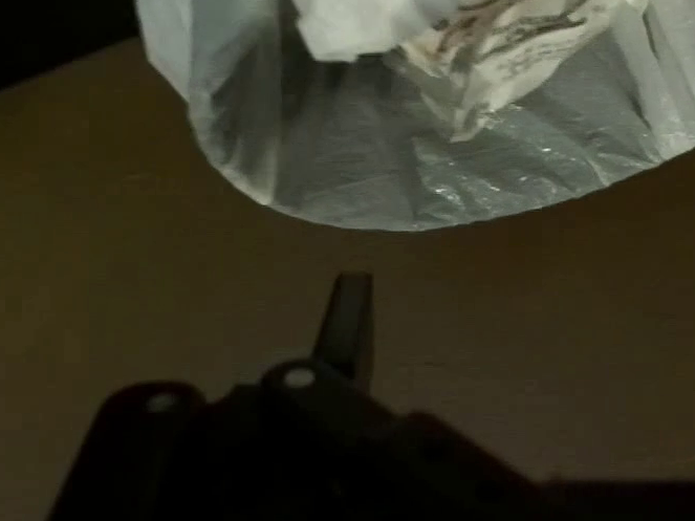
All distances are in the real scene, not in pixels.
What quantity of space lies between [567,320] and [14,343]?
296mm

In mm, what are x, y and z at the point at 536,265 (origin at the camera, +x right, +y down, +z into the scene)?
(108, 3, 431)

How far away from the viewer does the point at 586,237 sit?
428 mm

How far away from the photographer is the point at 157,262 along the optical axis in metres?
0.43

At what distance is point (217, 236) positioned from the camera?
43.2cm

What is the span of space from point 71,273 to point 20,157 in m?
0.07

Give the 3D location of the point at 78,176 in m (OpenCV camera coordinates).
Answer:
(-0.141, -0.045, 0.422)

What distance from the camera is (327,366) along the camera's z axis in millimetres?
123

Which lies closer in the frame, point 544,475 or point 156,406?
point 156,406

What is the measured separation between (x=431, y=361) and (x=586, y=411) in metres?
0.09

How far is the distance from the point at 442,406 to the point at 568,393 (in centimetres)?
7.4

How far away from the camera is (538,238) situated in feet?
1.41

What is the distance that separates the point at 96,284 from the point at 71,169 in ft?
0.20

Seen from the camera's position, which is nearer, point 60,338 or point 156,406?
point 156,406

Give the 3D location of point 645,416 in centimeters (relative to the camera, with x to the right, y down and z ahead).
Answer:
(16.9, 8.9, 42.6)

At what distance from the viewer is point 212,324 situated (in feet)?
1.42

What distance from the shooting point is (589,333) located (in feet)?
1.39

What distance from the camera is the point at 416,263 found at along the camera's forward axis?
43.1 cm

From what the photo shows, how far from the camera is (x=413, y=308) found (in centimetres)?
43.2

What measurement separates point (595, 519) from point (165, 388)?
6.2 cm
